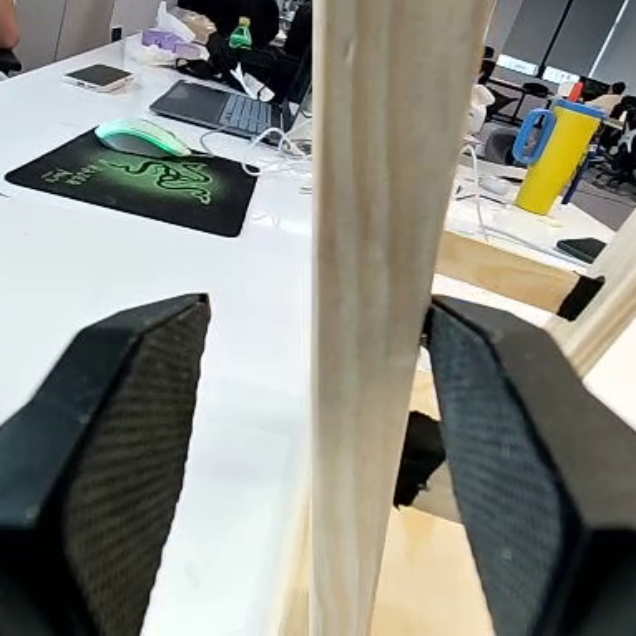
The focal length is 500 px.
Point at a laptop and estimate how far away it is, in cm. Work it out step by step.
Location: (234, 113)
Edge pixels: (161, 98), (290, 126)
Size in the image = √((290 - 161)² + (126 - 98)²) = 132 px
Actual size ≈ 25.9 cm
Distance from the camera = focal length · actual size / size in the image = 500 · 25.9 / 132 = 98.1 cm
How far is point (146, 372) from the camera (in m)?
0.072
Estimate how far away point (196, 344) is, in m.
0.094
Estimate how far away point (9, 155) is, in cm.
56.9
